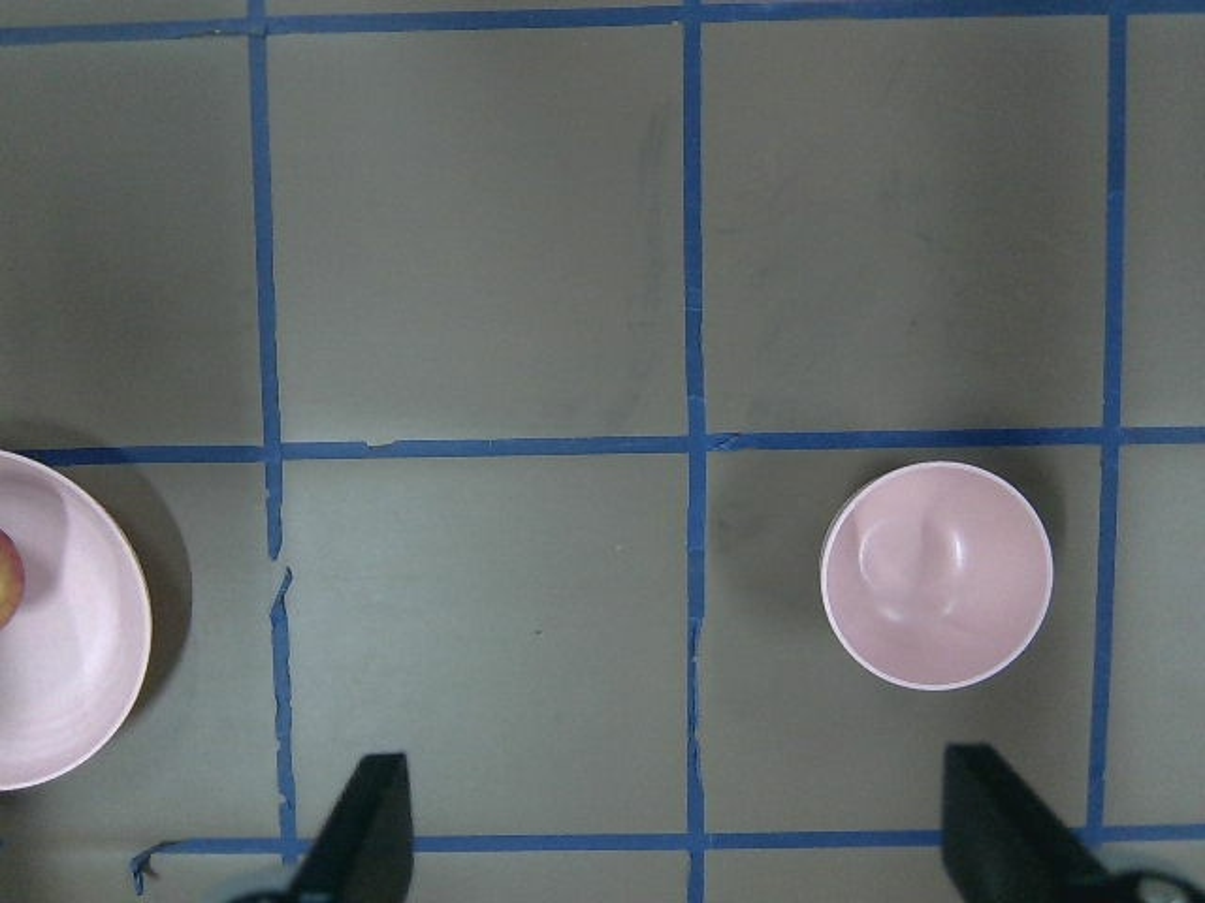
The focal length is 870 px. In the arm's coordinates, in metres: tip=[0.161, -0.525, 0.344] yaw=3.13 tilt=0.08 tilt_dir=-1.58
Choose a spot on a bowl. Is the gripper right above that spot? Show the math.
Bowl: at (934, 563)
Going straight down, the gripper lands at: (633, 542)
Error right in the picture ~ 0.172 m
Error up in the picture ~ -0.015 m
Picture right, in the arm's axes = (cos(yaw), sin(yaw)) = (cos(3.13), sin(3.13)) = (-1.000, 0.012)
Picture up, in the arm's axes = (-sin(yaw), cos(yaw)) = (-0.012, -1.000)
Move = error right * picture right + error up * picture up = 0.172 * (-1.000, 0.012) + (-0.015) * (-0.012, -1.000) = (-0.172, 0.017) m
New position = tip + move = (0.161, -0.525) + (-0.172, 0.017) = (-0.011, -0.508) m
Length of the move = sqrt((-0.172)**2 + 0.017**2) = 0.173 m
Lined up (within 0.02 m)? 0.173 >= 0.02, so no
